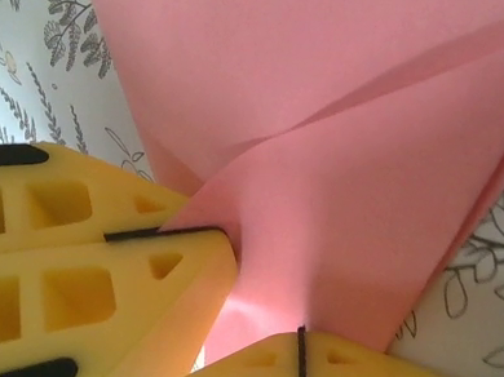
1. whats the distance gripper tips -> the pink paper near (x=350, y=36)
About 5.9 cm.
